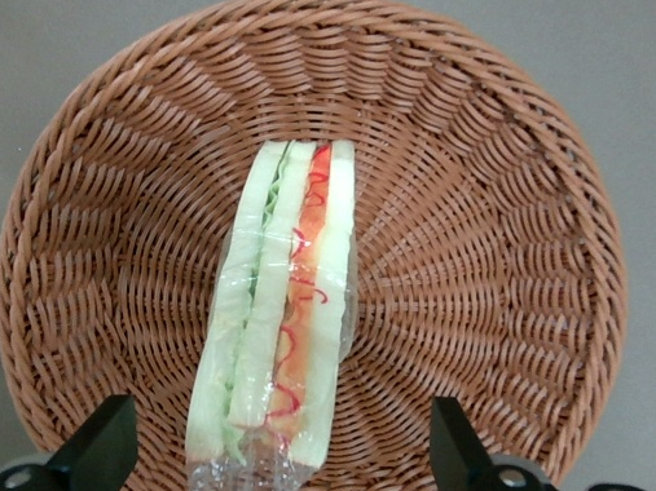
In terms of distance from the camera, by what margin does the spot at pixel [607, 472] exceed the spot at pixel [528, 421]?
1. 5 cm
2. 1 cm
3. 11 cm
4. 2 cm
1.
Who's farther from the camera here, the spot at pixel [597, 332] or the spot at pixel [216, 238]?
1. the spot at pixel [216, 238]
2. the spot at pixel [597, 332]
1.
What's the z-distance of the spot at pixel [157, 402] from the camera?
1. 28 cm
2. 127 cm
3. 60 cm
1.
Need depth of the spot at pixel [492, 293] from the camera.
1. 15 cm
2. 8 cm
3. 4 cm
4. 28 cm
4.
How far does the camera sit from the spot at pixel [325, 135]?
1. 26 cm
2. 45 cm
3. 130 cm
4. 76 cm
1.
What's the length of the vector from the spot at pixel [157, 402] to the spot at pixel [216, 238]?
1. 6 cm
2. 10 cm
2.
